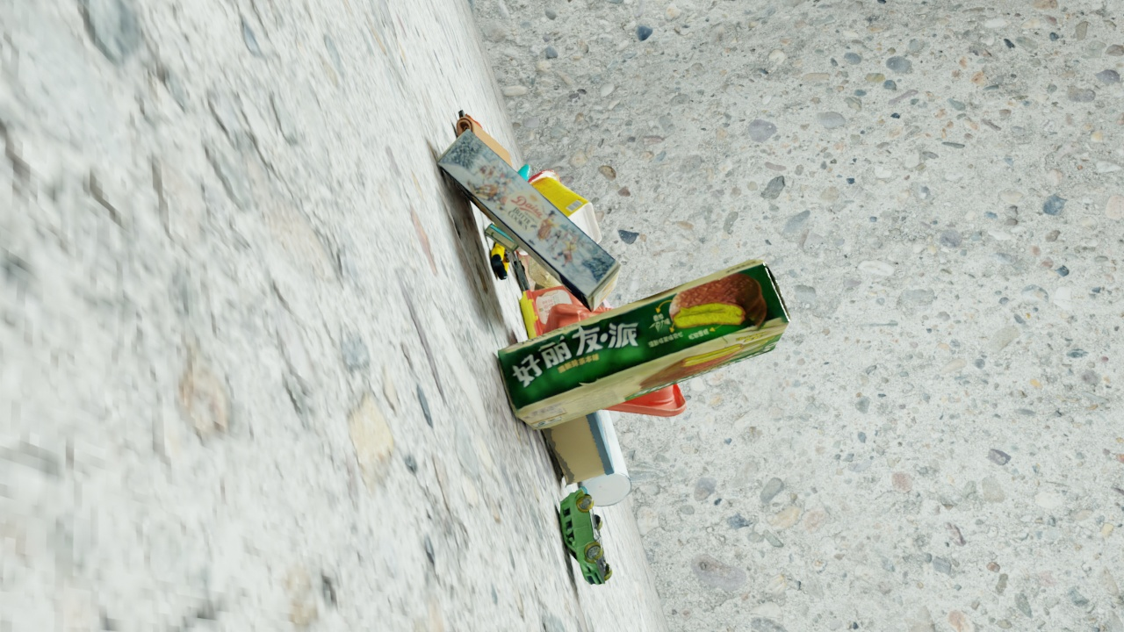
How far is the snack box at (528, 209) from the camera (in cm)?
77.5
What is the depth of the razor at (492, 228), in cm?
94.2
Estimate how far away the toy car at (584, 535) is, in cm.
72.9
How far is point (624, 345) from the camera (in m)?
0.675
